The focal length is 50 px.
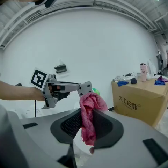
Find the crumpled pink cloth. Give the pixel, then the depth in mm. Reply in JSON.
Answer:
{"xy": [89, 107], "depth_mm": 101}

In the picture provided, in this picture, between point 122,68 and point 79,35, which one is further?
point 122,68

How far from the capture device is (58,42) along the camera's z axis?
0.69 metres

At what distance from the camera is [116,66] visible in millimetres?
830

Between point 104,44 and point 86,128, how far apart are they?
3.588 ft

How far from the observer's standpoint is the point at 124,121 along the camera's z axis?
1.89 inches

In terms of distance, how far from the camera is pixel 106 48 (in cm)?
76.8

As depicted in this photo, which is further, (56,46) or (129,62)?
(129,62)

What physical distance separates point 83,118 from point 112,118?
0.188 feet

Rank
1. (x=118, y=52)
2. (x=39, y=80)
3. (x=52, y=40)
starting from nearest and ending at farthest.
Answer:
(x=39, y=80)
(x=52, y=40)
(x=118, y=52)

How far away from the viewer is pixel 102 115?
72 mm

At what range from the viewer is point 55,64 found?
0.75 meters

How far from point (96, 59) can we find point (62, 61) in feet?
1.78

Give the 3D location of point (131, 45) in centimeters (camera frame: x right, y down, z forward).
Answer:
(107.5, -90.5, 77.4)

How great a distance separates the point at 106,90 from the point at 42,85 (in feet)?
3.01

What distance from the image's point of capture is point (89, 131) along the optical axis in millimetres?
89

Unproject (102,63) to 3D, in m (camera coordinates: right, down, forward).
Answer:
(0.295, -0.335, 0.806)

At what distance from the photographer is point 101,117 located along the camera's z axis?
74mm
